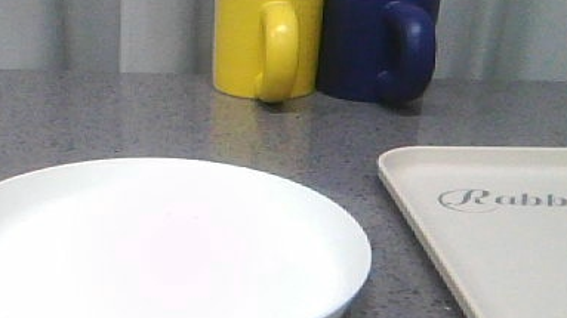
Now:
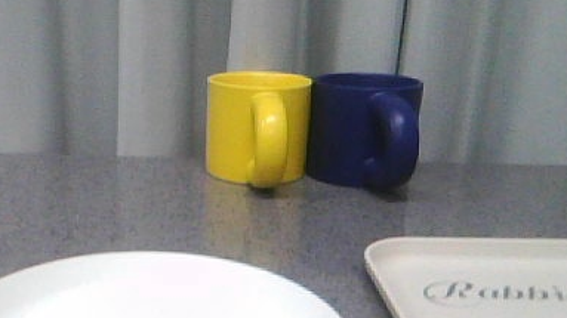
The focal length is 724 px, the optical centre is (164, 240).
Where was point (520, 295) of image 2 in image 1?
[538, 202]
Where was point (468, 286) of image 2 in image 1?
[484, 193]
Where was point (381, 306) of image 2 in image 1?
[394, 213]
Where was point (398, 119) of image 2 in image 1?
[415, 28]
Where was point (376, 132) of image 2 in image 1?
[391, 42]
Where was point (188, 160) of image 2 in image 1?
[194, 76]
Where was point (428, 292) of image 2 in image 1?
[443, 199]
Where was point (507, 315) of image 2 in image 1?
[525, 221]
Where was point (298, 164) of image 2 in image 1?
[308, 78]
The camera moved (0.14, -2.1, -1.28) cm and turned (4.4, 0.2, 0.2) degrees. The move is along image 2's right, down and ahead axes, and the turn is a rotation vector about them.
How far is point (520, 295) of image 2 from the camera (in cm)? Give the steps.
Match in image 1: (538, 202)
Lens distortion: small
With the camera's turn undone = (538, 202) rotated by (-4.4, -0.2, -0.2) degrees = (534, 256)
Parallax in y = 256 − 295 = -39 px
Pixels from centre = 256 − 240 = 16 px
Depth = (focal length × move down − pixels from centre × move ahead) ÷ parallax = (724 × (-2.1) − 16 × (-1.28)) ÷ (-39) = (-1520.4 − (-20.48)) ÷ (-39) = -1499.92 ÷ (-39) = 38.5 cm
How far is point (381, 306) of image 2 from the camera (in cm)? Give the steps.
Match in image 1: (394, 213)
Lens distortion: small
With the camera's turn undone = (394, 213) rotated by (-4.4, -0.2, -0.2) degrees = (391, 268)
Parallax in y = 268 − 306 = -38 px
Pixels from centre = 268 − 240 = 28 px
Depth = (focal length × move down − pixels from centre × move ahead) ÷ parallax = (724 × (-2.1) − 28 × (-1.28)) ÷ (-38) = (-1520.4 − (-35.84)) ÷ (-38) = -1484.56 ÷ (-38) = 39.1 cm
